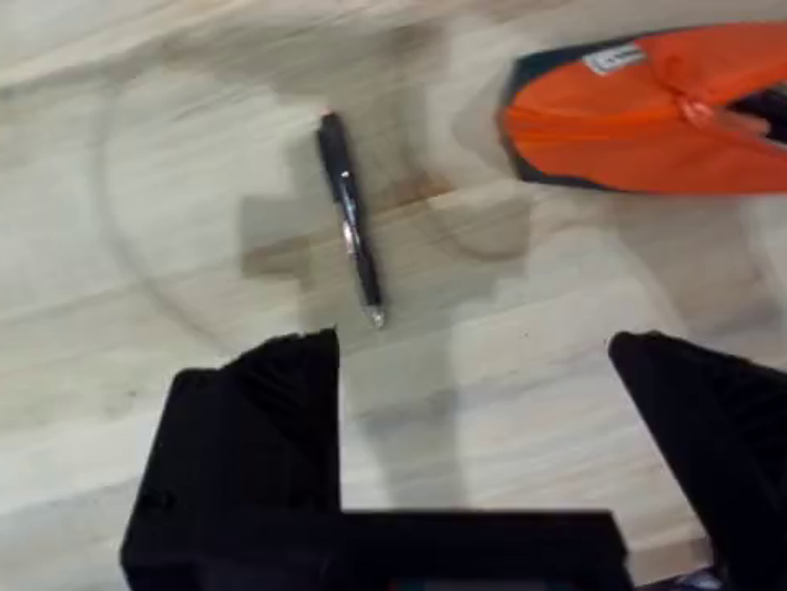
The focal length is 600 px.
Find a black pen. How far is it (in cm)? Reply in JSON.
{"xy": [333, 142], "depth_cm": 37.2}
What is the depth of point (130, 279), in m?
0.397
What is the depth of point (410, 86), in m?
0.375
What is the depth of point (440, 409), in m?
0.439
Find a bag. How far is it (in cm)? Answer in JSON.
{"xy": [628, 120], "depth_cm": 30.2}
